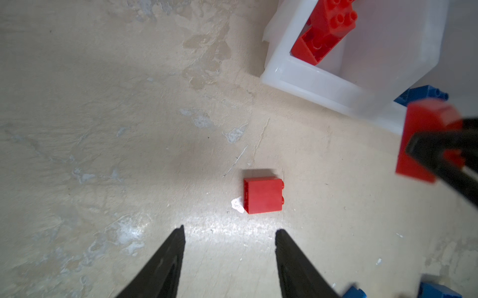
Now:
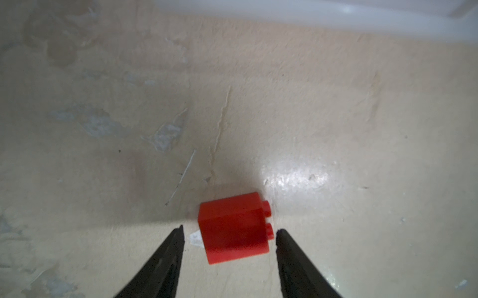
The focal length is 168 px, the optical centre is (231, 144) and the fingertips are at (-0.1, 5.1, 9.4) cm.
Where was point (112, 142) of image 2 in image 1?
[206, 131]
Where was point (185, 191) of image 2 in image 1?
[236, 168]
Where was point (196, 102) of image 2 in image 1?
[253, 121]
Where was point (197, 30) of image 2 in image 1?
[259, 90]
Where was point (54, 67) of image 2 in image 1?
[191, 88]
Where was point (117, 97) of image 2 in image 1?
[216, 109]
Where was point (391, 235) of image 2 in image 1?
[340, 218]
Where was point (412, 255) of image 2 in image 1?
[351, 235]
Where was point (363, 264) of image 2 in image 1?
[327, 238]
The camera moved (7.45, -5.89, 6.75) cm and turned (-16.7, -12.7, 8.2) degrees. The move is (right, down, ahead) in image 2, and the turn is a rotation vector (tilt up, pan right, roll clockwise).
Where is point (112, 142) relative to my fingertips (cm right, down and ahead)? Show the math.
In image 1: (206, 131)
Lens distortion: small
Without the rotation = (206, 131) rotated by (16.7, 12.7, -8.2) degrees = (238, 81)
Parallax in x = 238 - 112 = 126 px
Pixels from centre = 238 - 231 = 7 px
Depth = (focal length * move right - pixels from centre * move ahead) / parallax = (168 * 7.45 - 7 * 6.75) / 126 = (1251.6 - 47.25) / 126 = 1204.35 / 126 = 9.6 cm
Right of the camera = (x - centre x) * depth / focal length = (112 - 231) * 9.6 / 168 = -6.8 cm
Down from the camera = (y - centre y) * depth / focal length = (142 - 144) * 9.6 / 168 = -0.1 cm
From the fingertips = (right, down, depth) - fingertips = (-6.8, -0.1, 9.6) - (-0.1, 5.1, 9.4) = (-6.7, -5.2, 0.2) cm
Between the fingers? no
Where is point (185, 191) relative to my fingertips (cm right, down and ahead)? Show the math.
In image 1: (236, 168)
Lens distortion: small
Without the rotation = (236, 168) rotated by (16.7, 12.7, -8.2) degrees = (274, 115)
Parallax in x = 274 - 185 = 89 px
Pixels from centre = 274 - 231 = 43 px
Depth = (focal length * move right - pixels from centre * move ahead) / parallax = (168 * 7.45 - 43 * 6.75) / 89 = (1251.6 - 290.25) / 89 = 961.35 / 89 = 10.8 cm
Right of the camera: about -3.0 cm
Down from the camera: about 2.8 cm
From the fingertips = (right, down, depth) - fingertips = (-3.0, 2.8, 10.8) - (-0.1, 5.1, 9.4) = (-2.9, -2.3, 1.4) cm
Between the fingers? no
